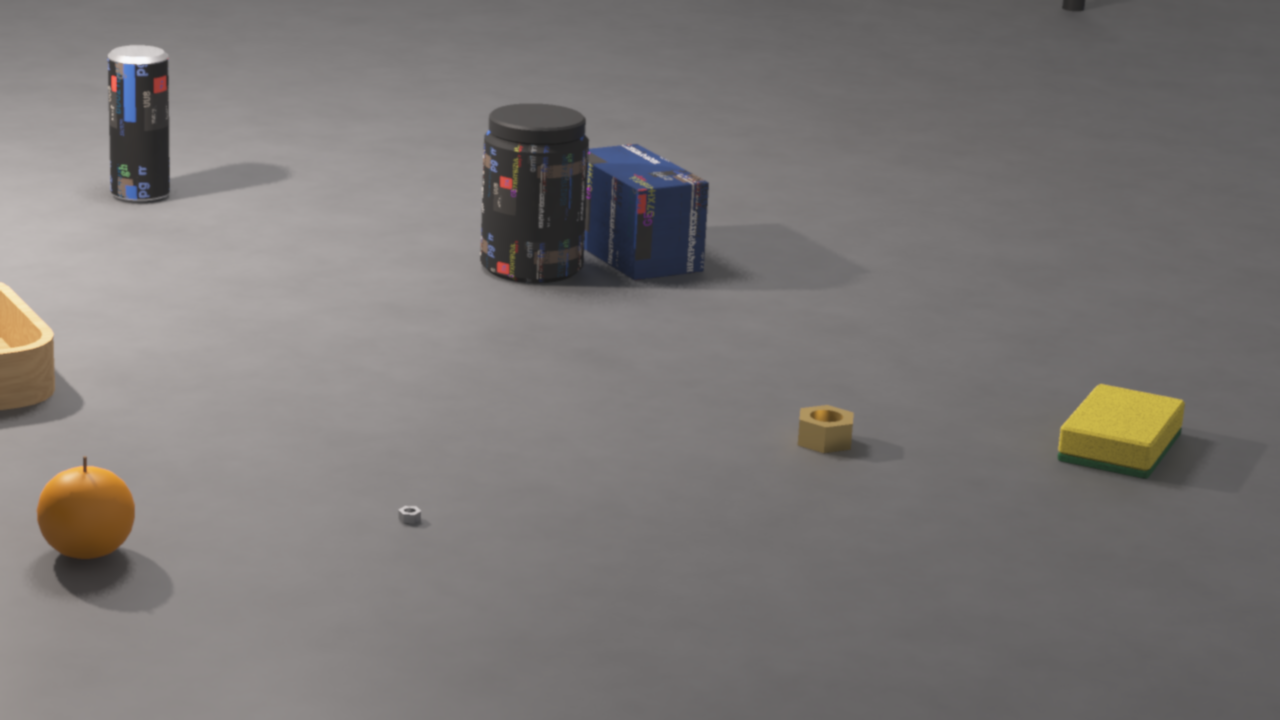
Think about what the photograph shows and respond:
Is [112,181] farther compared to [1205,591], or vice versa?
[112,181]

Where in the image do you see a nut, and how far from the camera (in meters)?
(825, 429), 1.876 meters

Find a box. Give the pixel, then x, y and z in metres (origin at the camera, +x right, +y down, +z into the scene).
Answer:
(644, 213), at (0.004, -0.123, 2.207)

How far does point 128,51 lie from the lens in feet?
7.65

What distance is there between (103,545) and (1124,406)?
0.75 metres

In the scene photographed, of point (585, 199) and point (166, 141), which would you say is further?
point (166, 141)

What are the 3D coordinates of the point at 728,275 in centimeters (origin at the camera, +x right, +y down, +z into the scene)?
(7.6, -7.2, 225.1)

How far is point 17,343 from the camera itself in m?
1.97

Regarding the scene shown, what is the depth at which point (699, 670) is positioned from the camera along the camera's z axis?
1554 mm

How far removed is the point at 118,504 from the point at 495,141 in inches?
25.11

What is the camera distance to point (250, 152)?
2.53m

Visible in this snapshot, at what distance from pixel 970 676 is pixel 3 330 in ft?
2.75

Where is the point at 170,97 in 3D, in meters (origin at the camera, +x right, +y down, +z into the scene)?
(-0.483, -0.270, 2.703)

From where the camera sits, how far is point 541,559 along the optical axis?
1690 mm

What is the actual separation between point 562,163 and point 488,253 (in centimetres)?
10.4

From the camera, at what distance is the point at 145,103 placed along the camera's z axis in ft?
7.62

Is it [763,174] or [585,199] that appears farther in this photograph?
[763,174]

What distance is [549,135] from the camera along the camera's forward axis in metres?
2.16

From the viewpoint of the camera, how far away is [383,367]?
2.00 m
